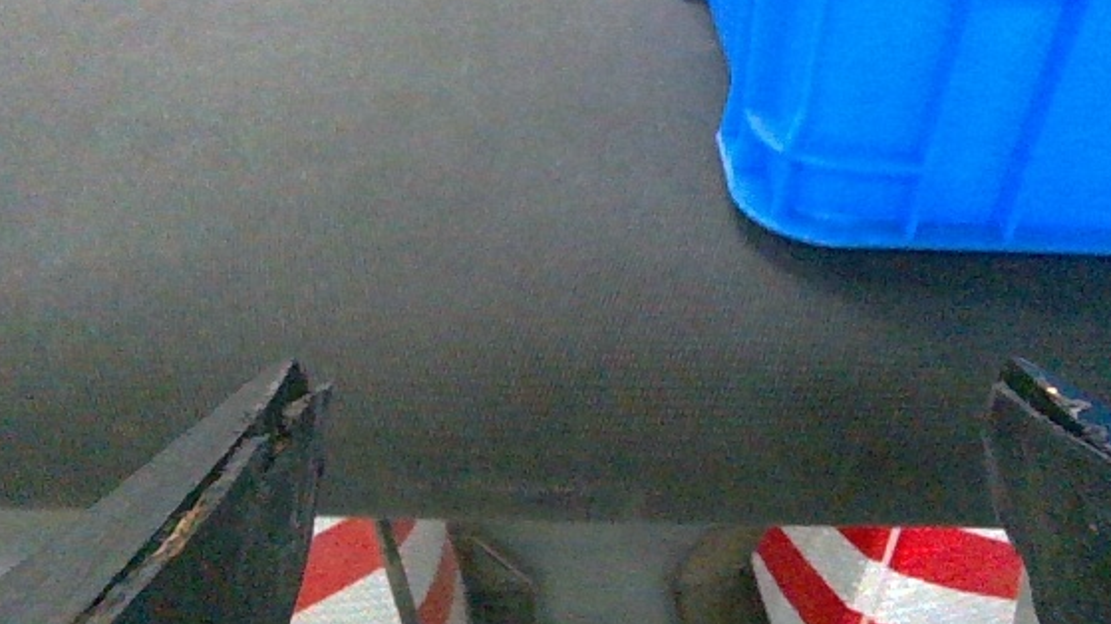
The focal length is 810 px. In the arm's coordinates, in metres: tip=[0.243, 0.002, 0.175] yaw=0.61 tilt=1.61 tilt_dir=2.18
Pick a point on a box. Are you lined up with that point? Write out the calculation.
Box: at (966, 16)
Going straight down, the gripper lands: below the image
Error right in the image ≈ 0.091 m
Error up in the image ≈ 0.132 m
Image right, in the arm's axes = (cos(yaw), sin(yaw)) = (cos(0.61), sin(0.61)) = (0.820, 0.573)
Image up, in the arm's axes = (-sin(yaw), cos(yaw)) = (-0.573, 0.820)
Move = error right × image right + error up × image up = 0.091 × (0.820, 0.573) + 0.132 × (-0.573, 0.820) = (-0.001, 0.160) m
Target = tip + move = (0.243, 0.002) + (-0.001, 0.160) = (0.242, 0.162) m
Distance to move = √((-0.001)² + 0.160²) = 0.160 m
Lined up (within 0.02 m)? 0.160 ≥ 0.02, so no
